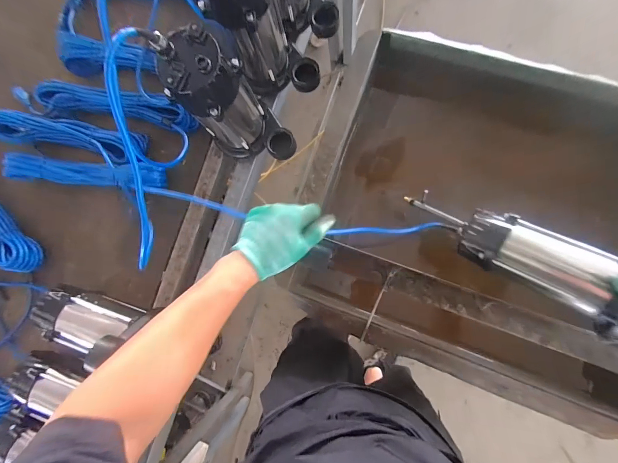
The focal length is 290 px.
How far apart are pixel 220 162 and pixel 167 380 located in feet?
1.35

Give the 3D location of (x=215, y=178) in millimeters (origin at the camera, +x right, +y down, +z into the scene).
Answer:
(-193, -110, 588)

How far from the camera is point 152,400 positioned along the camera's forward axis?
299mm

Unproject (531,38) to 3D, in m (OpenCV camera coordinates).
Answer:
(1.007, -0.874, 1.299)

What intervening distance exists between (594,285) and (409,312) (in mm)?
650

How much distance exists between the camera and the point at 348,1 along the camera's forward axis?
35.40 inches

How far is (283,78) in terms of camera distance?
0.56 meters

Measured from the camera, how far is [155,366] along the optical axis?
1.011ft

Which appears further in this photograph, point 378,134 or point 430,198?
point 430,198

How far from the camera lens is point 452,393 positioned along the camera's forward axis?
4.236ft

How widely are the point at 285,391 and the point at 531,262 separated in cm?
45.4

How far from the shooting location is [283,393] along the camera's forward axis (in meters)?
0.51

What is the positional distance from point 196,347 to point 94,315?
298mm

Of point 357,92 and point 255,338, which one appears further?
point 255,338

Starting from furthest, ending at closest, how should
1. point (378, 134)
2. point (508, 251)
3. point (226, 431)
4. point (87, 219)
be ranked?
point (226, 431)
point (378, 134)
point (87, 219)
point (508, 251)

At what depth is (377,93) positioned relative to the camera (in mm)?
715

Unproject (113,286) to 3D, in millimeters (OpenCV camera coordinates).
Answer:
(-397, 111, 580)

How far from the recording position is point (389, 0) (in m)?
1.31

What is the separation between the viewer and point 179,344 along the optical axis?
324 mm

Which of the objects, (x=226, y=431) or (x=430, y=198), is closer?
(x=430, y=198)

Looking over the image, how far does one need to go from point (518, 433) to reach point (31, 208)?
1.89 meters

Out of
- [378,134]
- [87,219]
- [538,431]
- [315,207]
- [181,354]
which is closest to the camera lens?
[181,354]

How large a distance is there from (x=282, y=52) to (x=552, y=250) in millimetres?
551
